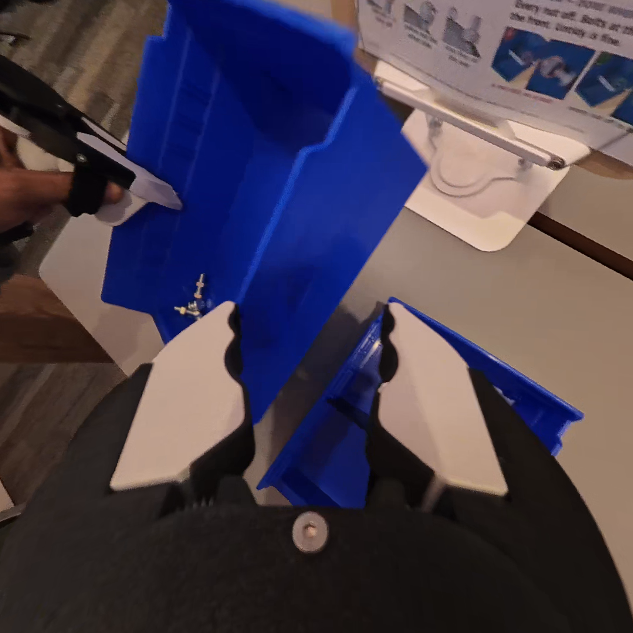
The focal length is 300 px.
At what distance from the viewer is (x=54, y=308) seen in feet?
2.521

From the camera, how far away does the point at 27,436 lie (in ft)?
5.155

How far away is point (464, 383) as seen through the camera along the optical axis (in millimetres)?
84

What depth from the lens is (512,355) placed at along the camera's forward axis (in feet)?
1.273

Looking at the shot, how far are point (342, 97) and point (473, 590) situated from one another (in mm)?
209

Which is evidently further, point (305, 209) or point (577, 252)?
point (577, 252)

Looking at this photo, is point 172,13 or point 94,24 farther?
point 94,24

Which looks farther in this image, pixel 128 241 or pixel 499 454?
pixel 128 241

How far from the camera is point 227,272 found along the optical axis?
33.2 cm

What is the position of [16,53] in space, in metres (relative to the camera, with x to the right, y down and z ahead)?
(-2.045, -1.786, 2.086)

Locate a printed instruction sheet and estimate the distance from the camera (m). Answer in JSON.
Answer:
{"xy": [515, 40], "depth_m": 0.229}

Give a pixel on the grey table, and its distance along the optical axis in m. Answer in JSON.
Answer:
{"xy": [534, 297], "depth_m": 0.391}

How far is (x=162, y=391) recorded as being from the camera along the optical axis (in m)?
0.079

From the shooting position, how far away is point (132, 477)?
0.192 feet

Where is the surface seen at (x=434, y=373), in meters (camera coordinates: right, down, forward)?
(0.035, 0.017, 0.087)

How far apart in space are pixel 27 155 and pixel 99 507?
0.282 metres

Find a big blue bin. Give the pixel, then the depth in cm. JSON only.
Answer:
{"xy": [250, 155], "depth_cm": 30.3}

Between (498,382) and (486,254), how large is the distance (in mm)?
174

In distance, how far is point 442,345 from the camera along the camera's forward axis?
0.326 feet

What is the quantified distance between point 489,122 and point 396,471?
33.8cm
